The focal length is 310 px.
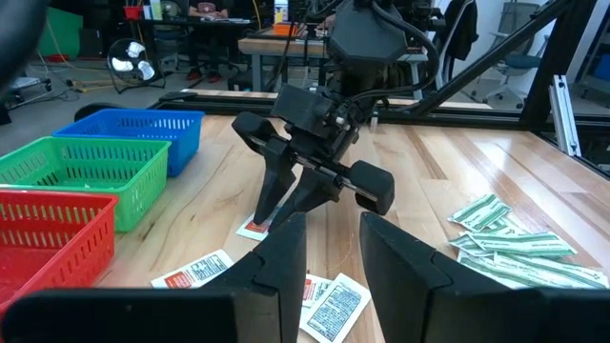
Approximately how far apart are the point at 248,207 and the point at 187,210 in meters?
0.07

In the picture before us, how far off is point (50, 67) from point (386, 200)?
210.11 inches

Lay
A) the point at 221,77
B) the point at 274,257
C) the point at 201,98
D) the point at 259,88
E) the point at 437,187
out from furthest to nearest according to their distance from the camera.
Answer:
1. the point at 221,77
2. the point at 259,88
3. the point at 201,98
4. the point at 437,187
5. the point at 274,257

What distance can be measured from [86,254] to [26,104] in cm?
419.2

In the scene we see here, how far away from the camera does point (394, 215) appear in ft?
1.11

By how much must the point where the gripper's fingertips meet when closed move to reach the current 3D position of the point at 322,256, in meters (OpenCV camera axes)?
(0.004, 0.056, 0.171)

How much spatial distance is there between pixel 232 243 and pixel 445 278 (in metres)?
0.25

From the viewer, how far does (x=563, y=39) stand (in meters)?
0.51

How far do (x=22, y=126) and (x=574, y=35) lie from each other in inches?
146.24

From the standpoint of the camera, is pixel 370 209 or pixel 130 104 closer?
pixel 370 209

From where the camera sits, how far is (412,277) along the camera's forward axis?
0.218 ft

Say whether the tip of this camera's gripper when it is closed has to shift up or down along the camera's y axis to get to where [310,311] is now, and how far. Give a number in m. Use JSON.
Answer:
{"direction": "down", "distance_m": 0.083}

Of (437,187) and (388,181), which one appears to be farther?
(437,187)

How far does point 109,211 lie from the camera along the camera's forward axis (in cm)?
24.2

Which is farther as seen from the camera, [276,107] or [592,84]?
[592,84]

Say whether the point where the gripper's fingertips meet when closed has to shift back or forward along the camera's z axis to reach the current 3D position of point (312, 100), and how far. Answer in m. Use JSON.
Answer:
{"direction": "forward", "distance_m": 0.156}

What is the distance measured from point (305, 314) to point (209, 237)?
4.91 inches

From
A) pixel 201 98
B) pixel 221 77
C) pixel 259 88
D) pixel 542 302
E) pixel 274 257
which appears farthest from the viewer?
pixel 221 77

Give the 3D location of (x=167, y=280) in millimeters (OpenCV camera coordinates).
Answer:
(-114, 87, 250)

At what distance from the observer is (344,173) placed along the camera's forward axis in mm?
297

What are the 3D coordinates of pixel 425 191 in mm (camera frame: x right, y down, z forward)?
(147, 22, 383)

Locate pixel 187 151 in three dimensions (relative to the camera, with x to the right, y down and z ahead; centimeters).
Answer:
(-16.1, -3.0, 41.5)

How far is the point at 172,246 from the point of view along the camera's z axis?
0.28 m

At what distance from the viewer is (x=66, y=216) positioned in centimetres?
26.3

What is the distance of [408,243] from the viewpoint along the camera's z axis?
0.261 feet

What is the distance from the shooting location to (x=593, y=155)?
0.59 meters

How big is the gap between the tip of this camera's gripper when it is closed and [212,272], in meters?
0.19
